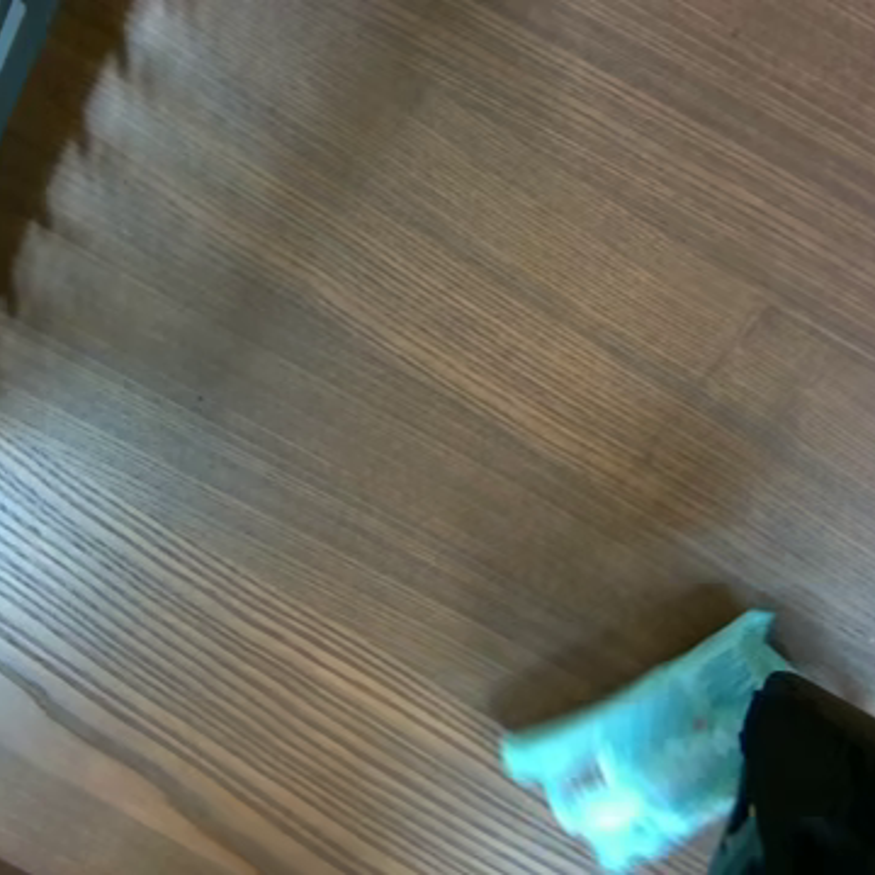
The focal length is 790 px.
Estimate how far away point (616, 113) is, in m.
0.31
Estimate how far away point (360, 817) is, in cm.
39.1
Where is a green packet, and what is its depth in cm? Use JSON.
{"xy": [630, 764], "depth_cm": 34.8}
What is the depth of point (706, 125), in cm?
30.9
